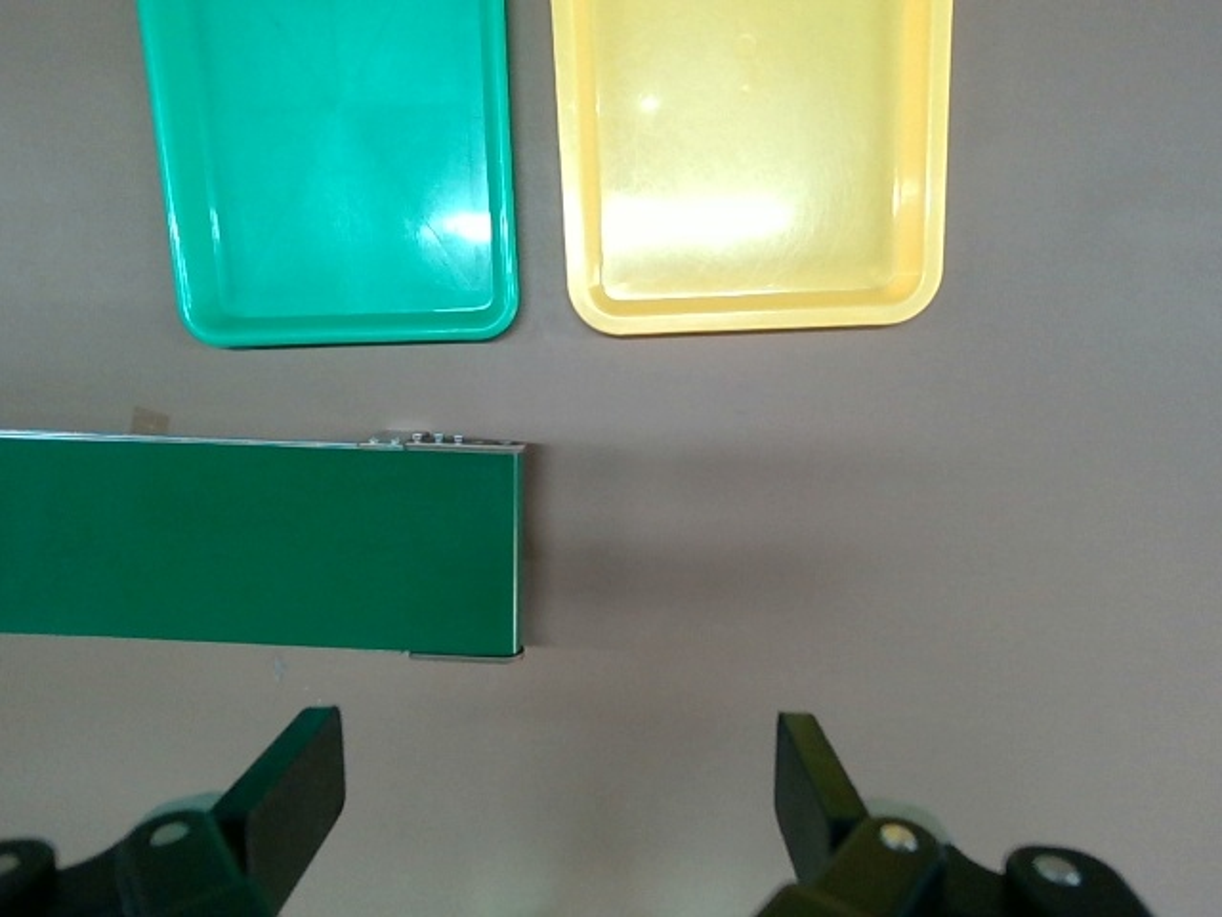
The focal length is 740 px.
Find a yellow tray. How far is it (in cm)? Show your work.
Location: (753, 144)
Endpoints: (562, 167), (944, 167)
Size in the image = 944 - 562 = 382 px
Real size ≈ 26.5 cm
Depth = focal length · real size / size in the image = 740 · 26.5 / 382 = 51.3 cm
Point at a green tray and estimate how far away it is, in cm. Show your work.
Location: (333, 134)
Endpoints: (162, 174), (510, 163)
Size in the image = √((510 - 162)² + (174 - 163)²) = 348 px
Real size ≈ 25.2 cm
Depth = focal length · real size / size in the image = 740 · 25.2 / 348 = 53.6 cm
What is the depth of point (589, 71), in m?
0.515
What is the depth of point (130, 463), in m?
0.515
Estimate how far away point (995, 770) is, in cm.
61.2
